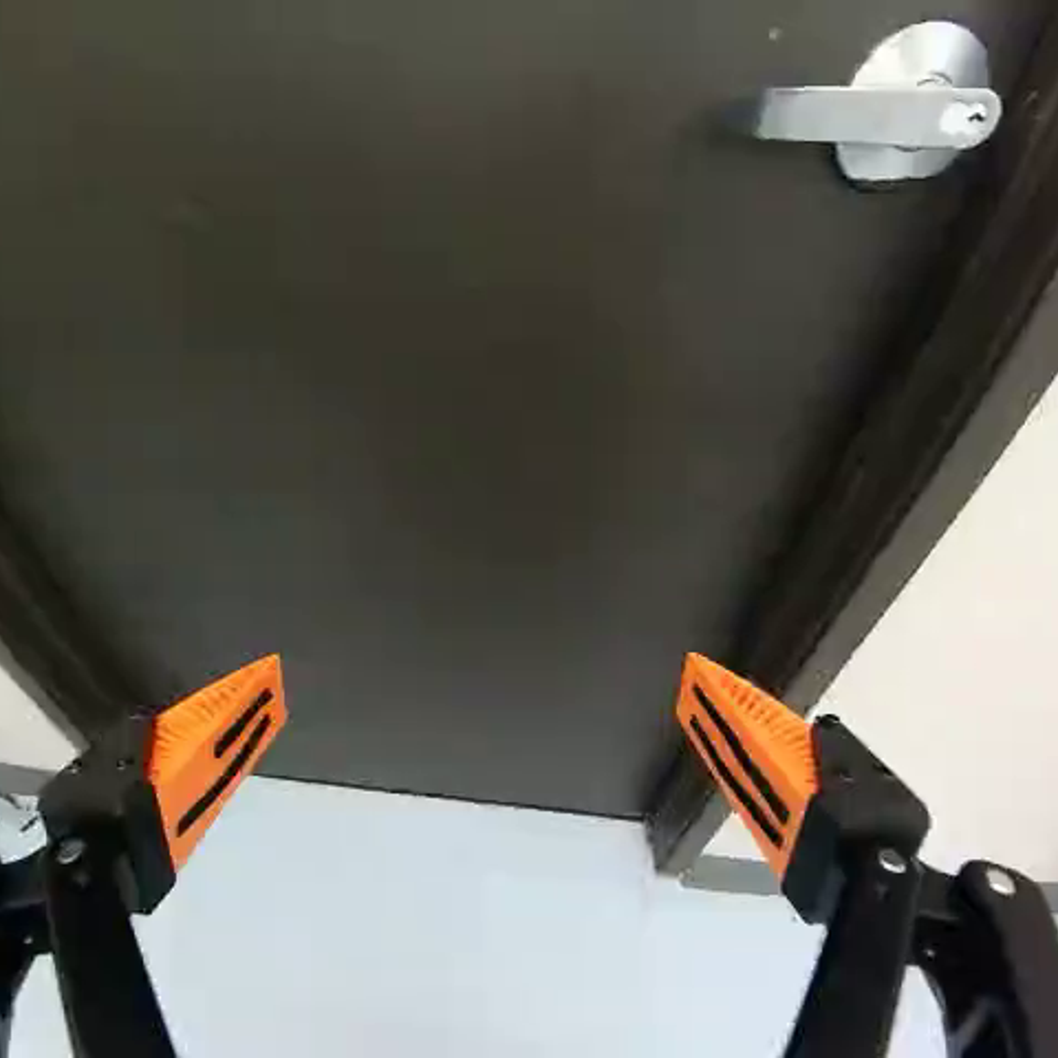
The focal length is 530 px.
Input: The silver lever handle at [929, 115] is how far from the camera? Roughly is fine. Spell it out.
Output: two hundred seventy-six millimetres
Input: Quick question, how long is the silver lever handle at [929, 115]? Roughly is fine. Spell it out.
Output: one hundred twenty-nine millimetres
